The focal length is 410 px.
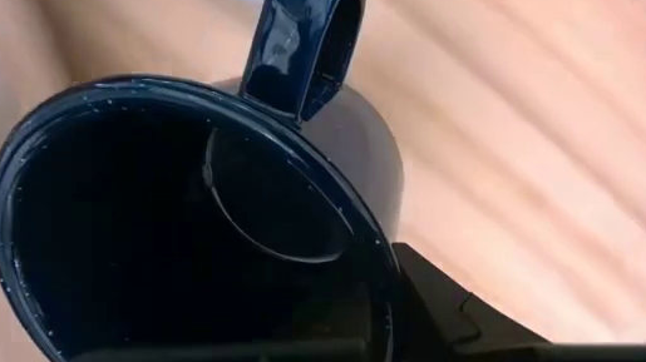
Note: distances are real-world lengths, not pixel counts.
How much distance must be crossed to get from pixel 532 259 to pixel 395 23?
153mm

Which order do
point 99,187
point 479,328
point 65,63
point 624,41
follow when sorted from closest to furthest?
point 479,328 < point 99,187 < point 624,41 < point 65,63

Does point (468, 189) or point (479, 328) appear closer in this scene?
point (479, 328)

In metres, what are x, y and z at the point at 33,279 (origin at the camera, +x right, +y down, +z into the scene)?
(-0.075, 0.026, 0.109)

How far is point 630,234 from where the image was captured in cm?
21.2

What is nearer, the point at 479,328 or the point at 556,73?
the point at 479,328

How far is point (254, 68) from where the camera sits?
10.0 centimetres

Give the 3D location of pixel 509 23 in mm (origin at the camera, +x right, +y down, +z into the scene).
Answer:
(93, -78, 195)

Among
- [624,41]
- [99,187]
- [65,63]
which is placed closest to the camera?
[99,187]

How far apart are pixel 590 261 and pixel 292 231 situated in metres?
0.183

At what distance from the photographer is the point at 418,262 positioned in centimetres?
9.1

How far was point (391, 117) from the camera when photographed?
0.217 metres

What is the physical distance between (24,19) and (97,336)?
15.5cm

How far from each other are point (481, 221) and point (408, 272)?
0.157 meters

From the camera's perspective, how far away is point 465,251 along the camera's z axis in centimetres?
23.0

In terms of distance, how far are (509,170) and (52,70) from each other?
0.768 feet

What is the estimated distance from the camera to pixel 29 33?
19.2 centimetres

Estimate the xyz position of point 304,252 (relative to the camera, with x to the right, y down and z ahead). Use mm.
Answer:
(-6, 25, 143)

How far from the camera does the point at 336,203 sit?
0.262 ft

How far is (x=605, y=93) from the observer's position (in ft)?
0.642

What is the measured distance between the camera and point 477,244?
22.8 cm

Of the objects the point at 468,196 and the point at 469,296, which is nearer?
the point at 469,296

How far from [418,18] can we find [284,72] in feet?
0.427
